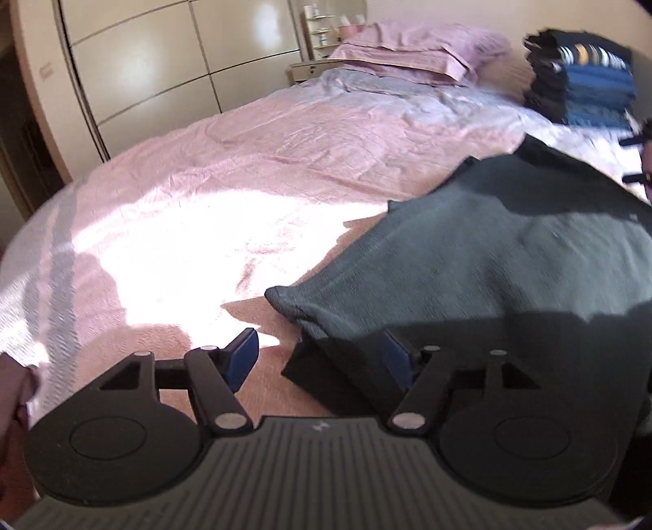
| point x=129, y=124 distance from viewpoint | 167 cm |
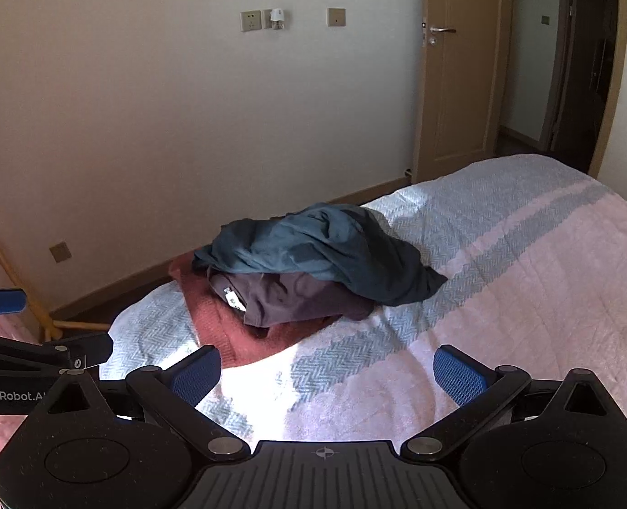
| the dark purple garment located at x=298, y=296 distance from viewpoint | 54 cm |
